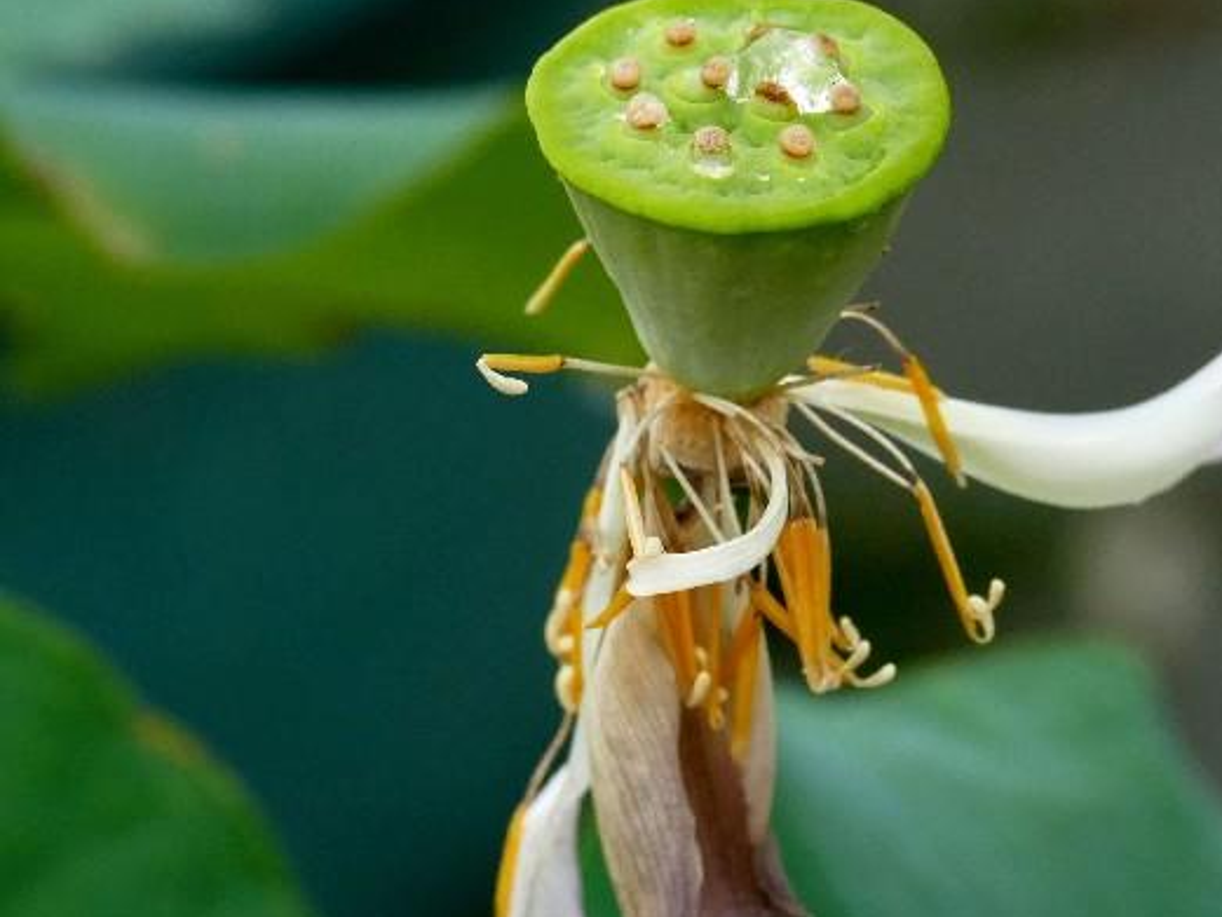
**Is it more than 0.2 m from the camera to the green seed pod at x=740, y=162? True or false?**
true

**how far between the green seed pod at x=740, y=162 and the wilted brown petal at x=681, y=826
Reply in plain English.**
The distance is about 0.064 m.

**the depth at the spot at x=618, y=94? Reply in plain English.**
The camera is 0.394 m from the spot at x=618, y=94.

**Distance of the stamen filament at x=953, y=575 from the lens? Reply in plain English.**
It's roughly 0.411 m from the lens.

